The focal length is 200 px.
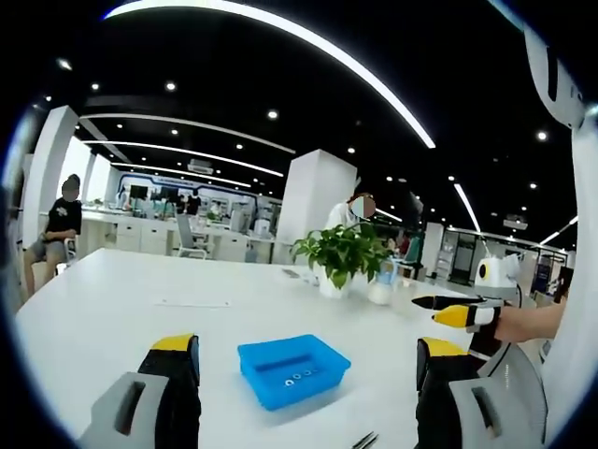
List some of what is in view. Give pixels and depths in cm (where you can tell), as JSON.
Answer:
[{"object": "container", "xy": [291, 368], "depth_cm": 32.6}, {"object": "tweezers", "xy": [364, 440]}]

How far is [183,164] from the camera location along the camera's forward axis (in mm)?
4611

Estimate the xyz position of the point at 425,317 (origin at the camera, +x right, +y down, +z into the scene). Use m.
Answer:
(0.492, 0.314, 0.697)

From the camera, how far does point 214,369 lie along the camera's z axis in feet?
0.879

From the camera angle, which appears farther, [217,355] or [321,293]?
[321,293]

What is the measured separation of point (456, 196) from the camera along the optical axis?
3.520 meters

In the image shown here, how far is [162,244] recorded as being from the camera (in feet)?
6.591

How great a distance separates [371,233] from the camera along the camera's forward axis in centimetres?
79.0

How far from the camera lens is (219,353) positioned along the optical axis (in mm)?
321

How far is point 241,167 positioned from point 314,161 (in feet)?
8.488

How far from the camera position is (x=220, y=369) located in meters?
0.275

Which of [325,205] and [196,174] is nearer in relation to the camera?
[325,205]

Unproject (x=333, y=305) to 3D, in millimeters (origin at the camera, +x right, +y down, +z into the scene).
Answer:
(88, 235, 727)

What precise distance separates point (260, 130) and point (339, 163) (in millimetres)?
1585

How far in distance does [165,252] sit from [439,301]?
2735 millimetres

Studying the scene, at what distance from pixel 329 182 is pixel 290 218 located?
968mm

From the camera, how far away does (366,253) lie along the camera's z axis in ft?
2.469

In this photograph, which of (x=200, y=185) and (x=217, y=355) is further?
(x=200, y=185)
